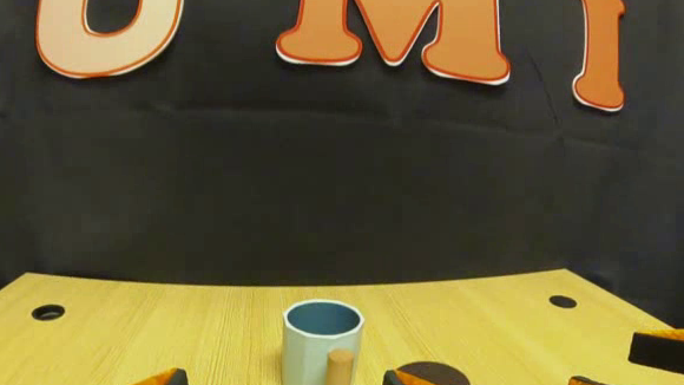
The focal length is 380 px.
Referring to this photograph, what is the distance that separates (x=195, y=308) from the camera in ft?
1.587

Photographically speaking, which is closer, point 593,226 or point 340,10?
point 340,10

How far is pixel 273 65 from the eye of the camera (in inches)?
18.75

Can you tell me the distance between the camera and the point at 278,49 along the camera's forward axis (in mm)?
465

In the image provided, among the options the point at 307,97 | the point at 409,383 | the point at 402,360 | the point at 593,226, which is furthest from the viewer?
the point at 593,226

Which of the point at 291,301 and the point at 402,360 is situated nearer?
the point at 402,360

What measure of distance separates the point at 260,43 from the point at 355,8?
0.144 m

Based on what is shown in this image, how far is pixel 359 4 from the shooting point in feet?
1.516

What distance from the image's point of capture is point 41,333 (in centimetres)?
34.2

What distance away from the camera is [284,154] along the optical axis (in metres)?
0.515

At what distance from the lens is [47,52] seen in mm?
403

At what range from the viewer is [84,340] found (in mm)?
355

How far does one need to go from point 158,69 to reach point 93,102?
0.114 meters

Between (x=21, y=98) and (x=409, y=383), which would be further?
(x=21, y=98)

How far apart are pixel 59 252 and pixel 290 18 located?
56.3 centimetres

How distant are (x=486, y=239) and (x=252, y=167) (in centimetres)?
41.7

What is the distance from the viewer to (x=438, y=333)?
46.3 centimetres

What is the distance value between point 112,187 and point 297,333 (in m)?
0.386

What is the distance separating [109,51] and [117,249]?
353 mm

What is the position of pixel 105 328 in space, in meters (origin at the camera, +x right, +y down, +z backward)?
(-0.304, 0.203, -0.391)

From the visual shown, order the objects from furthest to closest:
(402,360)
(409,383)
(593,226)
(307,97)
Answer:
(593,226)
(307,97)
(402,360)
(409,383)

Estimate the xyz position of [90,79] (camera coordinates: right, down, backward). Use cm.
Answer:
(-35.5, -19.5, -43.4)

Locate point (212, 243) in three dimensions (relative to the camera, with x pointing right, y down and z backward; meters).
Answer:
(-0.194, 0.088, -0.540)
